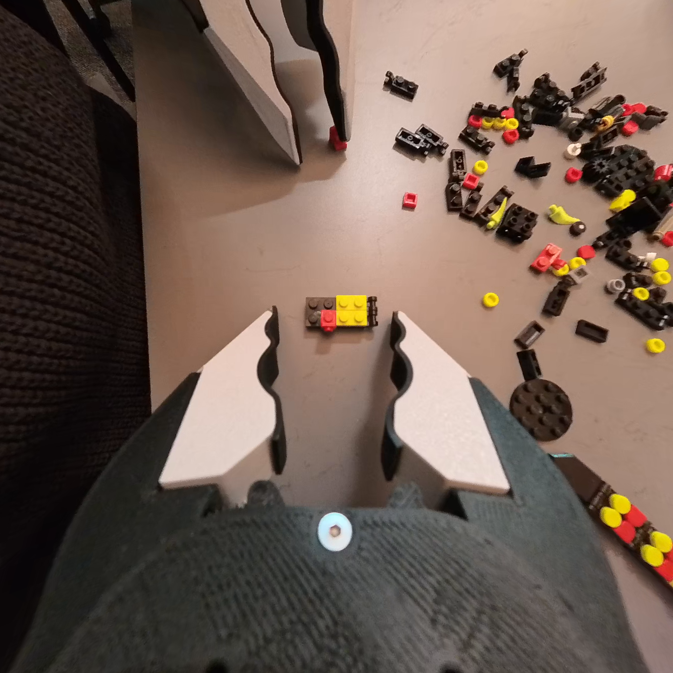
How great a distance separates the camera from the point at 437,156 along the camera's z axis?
17.7 cm

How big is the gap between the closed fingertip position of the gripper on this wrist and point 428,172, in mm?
107

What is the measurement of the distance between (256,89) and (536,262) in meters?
0.174

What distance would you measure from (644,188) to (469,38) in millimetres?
151

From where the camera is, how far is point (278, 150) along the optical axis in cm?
17.4

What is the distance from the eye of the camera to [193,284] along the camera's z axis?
157 mm

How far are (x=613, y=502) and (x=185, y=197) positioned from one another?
27.7cm

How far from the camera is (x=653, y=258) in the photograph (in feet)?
0.557

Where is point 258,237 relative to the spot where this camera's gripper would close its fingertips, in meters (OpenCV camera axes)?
(-0.045, -0.043, 0.011)

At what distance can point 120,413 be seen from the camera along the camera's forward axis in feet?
0.474

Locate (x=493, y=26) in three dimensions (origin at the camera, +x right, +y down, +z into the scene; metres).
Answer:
(0.109, -0.215, 0.196)

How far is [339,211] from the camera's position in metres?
0.169

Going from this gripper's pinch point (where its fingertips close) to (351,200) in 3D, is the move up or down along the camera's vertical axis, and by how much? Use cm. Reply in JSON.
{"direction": "up", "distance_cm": 6.7}

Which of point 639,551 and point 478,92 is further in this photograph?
point 478,92

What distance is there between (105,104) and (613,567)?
376 millimetres

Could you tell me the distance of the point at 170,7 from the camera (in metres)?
0.187

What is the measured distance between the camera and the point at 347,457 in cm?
14.5

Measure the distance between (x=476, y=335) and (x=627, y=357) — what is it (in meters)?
0.086

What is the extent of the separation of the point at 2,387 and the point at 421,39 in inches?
11.56

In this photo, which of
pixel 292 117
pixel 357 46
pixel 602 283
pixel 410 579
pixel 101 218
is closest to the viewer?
pixel 410 579

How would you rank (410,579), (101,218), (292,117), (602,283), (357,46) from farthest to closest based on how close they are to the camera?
(357,46), (602,283), (292,117), (101,218), (410,579)

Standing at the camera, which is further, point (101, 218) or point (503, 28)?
point (503, 28)

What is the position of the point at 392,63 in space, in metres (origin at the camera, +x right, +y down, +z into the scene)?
(0.037, -0.182, 0.188)

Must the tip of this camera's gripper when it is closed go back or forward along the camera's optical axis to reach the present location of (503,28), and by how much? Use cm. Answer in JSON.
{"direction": "forward", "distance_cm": 4.3}

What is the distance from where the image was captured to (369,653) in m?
0.038

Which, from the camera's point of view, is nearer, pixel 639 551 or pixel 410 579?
pixel 410 579

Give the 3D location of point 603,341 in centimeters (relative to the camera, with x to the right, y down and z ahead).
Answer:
(14.9, 0.3, 15.8)
